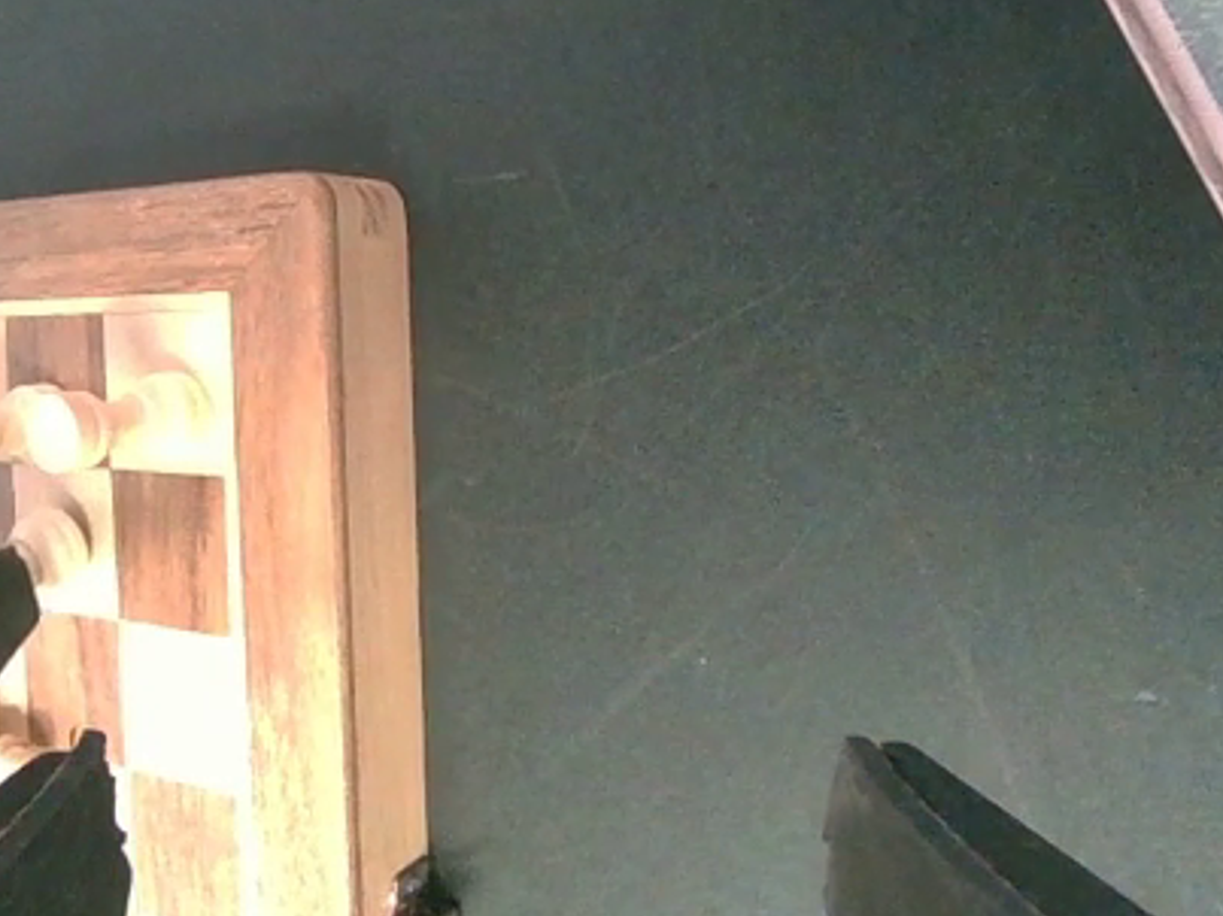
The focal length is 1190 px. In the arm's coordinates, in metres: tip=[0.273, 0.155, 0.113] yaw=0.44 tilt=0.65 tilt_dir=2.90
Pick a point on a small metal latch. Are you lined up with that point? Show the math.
Small metal latch: at (423, 908)
Going straight down, the gripper lands at: (822, 572)
Gap right in the image ≈ -0.072 m
Gap up in the image ≈ -0.071 m
Image right, in the arm's axes = (cos(yaw), sin(yaw)) = (cos(0.44), sin(0.44)) = (0.905, 0.426)
Image up, in the arm's axes = (-sin(yaw), cos(yaw)) = (-0.426, 0.905)
Move = gap right × image right + gap up × image up = -0.072 × (0.905, 0.426) + (-0.071) × (-0.426, 0.905) = (-0.035, -0.095) m
New position = tip + move = (0.273, 0.155) + (-0.035, -0.095) = (0.238, 0.060) m
Distance to move = √((-0.035)² + (-0.095)²) = 0.101 m
Lined up (within 0.02 m)? 0.101 ≥ 0.02, so no
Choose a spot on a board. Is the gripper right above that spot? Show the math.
Board: at (232, 638)
Going straight down, the gripper lands at: (822, 572)
Gap right in the image ≈ -0.102 m
Gap up in the image ≈ -0.019 m
Image right, in the arm's axes = (cos(yaw), sin(yaw)) = (cos(0.44), sin(0.44)) = (0.905, 0.426)
Image up, in the arm's axes = (-sin(yaw), cos(yaw)) = (-0.426, 0.905)
Move = gap right × image right + gap up × image up = -0.102 × (0.905, 0.426) + (-0.019) × (-0.426, 0.905) = (-0.084, -0.061) m
New position = tip + move = (0.273, 0.155) + (-0.084, -0.061) = (0.189, 0.094) m
Distance to move = √((-0.084)² + (-0.061)²) = 0.104 m
Lined up (within 0.02 m)? 0.104 ≥ 0.02, so no
